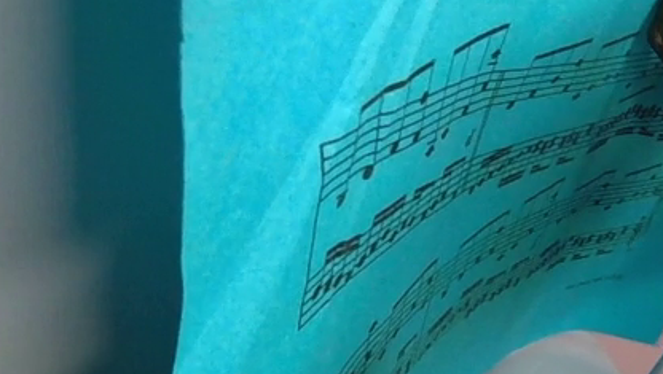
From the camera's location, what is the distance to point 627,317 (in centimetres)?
23.3

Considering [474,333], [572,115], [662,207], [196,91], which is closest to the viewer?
[196,91]

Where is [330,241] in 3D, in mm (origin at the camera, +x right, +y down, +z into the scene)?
(0, 7, 85)

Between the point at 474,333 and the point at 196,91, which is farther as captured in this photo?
the point at 474,333

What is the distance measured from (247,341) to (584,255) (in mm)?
148

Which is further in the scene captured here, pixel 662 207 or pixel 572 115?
pixel 662 207

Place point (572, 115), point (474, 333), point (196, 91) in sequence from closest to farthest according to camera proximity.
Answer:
point (196, 91)
point (572, 115)
point (474, 333)

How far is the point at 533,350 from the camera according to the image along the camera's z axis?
220 mm

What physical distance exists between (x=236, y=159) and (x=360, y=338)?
0.050m

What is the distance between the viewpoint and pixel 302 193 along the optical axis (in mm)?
75

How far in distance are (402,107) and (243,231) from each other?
29mm

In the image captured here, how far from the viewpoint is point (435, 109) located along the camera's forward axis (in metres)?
0.095

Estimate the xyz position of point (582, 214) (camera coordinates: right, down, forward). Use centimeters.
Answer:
(6.6, 0.7, 17.9)

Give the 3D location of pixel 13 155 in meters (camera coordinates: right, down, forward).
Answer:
(-0.031, -0.003, 0.068)

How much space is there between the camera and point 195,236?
6.4 cm

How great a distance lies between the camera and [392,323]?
11.7 centimetres

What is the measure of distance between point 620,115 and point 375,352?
0.086 m

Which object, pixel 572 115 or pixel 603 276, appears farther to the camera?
pixel 603 276

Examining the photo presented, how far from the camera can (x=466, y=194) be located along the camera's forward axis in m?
0.120

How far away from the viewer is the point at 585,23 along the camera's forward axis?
119 millimetres

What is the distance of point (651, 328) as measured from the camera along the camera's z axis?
23.5cm

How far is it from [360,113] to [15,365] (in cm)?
5.0

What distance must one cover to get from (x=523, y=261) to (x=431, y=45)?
96mm
